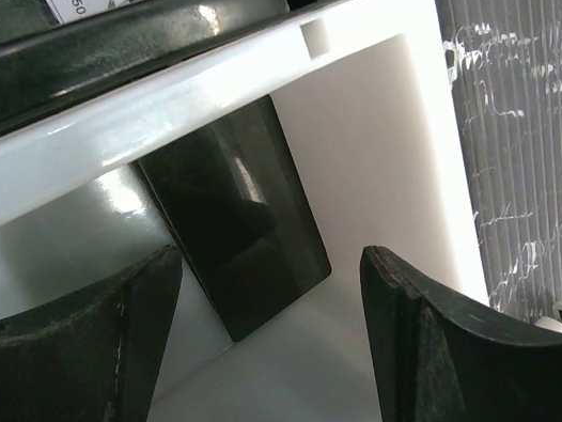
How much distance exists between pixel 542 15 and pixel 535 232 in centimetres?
14.0

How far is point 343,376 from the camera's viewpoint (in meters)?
0.145

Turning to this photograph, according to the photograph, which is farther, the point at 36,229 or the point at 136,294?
the point at 36,229

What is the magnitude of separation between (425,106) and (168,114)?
0.063 metres

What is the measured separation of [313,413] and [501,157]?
0.194m

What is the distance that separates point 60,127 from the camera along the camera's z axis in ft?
0.205

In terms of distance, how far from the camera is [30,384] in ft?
0.203

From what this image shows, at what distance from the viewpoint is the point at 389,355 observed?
0.111m

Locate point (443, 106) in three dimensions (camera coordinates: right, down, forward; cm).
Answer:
(4.1, -2.6, 10.3)

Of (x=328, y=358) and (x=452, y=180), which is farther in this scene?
(x=328, y=358)

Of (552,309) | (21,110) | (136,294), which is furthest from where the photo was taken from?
(552,309)

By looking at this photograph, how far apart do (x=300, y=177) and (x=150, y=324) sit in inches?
3.23

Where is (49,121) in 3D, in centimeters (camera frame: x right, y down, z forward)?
(-3.4, -1.3, 6.3)

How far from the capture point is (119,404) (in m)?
0.095

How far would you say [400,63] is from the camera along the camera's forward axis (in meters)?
0.098

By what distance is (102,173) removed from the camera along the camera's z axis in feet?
0.221

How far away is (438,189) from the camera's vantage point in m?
0.111

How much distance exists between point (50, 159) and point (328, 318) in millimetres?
130

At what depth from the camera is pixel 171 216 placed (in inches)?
5.89

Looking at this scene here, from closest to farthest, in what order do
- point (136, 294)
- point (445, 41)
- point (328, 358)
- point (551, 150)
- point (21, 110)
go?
point (21, 110)
point (136, 294)
point (328, 358)
point (445, 41)
point (551, 150)

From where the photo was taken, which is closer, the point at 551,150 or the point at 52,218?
the point at 52,218

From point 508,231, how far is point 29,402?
27.8 cm

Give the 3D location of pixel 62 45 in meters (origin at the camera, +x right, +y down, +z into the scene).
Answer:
(-0.032, -0.024, 0.062)
